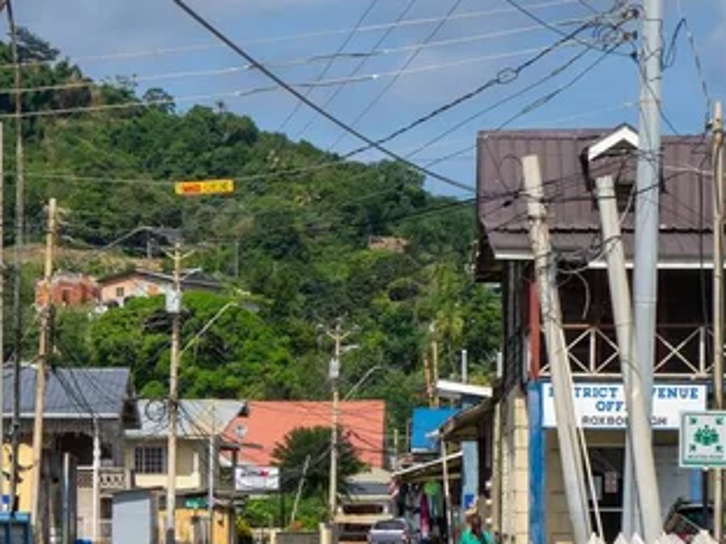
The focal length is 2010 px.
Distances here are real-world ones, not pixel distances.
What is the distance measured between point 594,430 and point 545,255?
9778 mm

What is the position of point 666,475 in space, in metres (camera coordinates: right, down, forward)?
(5.82, 3.91, 39.02)

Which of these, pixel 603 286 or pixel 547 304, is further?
pixel 603 286

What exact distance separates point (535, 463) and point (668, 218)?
18.1ft

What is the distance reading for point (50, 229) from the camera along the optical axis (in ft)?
152

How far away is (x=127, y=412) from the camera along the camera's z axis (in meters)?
71.6

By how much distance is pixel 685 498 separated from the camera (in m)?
36.7

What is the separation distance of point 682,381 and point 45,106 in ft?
148

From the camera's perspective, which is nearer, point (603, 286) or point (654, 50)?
point (654, 50)

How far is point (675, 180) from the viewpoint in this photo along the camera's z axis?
130 ft

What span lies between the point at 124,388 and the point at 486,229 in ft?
110

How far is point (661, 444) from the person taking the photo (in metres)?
38.8

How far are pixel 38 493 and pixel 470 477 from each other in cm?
1172

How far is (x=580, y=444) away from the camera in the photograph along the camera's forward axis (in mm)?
30358

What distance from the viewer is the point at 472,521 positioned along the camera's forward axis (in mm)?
34834

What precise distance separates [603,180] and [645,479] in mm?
4764

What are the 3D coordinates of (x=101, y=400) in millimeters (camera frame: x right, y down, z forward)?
(-8984, 4414, 68659)

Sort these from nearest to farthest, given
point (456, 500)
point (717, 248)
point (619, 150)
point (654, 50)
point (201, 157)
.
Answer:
1. point (654, 50)
2. point (717, 248)
3. point (619, 150)
4. point (456, 500)
5. point (201, 157)

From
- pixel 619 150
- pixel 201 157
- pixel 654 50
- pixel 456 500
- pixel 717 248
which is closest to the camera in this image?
pixel 654 50

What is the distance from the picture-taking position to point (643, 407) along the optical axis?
2600cm

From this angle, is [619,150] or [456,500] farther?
[456,500]

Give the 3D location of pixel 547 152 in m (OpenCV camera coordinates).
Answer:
(3.64, -2.35, 40.15)

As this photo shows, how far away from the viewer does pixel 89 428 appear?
67.3 metres
